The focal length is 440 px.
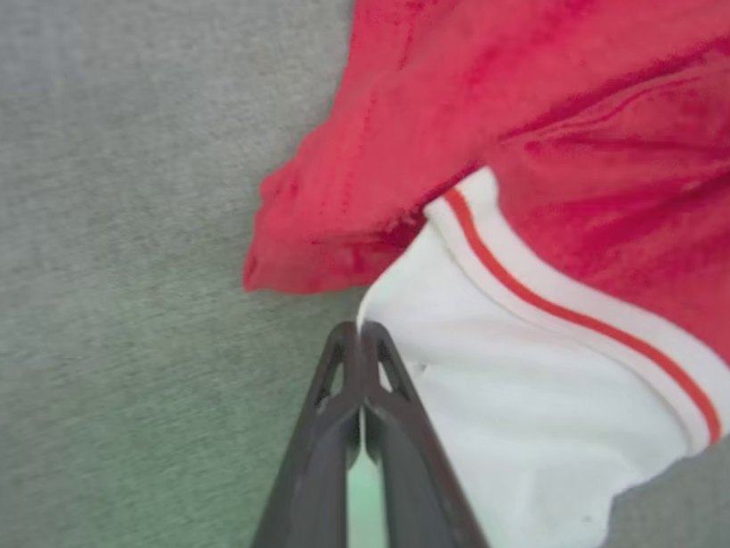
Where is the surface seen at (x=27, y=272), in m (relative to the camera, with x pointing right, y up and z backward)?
(-0.086, 0.000, -0.109)

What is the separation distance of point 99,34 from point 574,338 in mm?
153

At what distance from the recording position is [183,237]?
0.116 m

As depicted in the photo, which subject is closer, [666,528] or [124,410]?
[124,410]

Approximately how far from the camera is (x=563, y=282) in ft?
0.386

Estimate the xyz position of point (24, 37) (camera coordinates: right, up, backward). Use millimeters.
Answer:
(-94, 65, -116)

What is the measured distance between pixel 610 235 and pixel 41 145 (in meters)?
0.156

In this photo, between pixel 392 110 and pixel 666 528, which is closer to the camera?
pixel 392 110

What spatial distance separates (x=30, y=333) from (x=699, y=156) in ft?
0.619

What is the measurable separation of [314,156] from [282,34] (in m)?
0.045

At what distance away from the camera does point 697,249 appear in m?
0.124

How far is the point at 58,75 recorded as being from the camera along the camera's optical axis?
0.116 m

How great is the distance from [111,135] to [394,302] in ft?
0.287

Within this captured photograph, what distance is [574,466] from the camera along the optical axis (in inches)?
4.47

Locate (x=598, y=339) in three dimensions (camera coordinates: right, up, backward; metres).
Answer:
(0.061, -0.017, -0.114)

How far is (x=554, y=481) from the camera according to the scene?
4.45 inches

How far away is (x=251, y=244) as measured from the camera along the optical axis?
116 millimetres

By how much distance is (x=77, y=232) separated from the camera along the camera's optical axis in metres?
0.112

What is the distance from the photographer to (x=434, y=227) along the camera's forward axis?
0.110m

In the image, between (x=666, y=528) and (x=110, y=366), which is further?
(x=666, y=528)
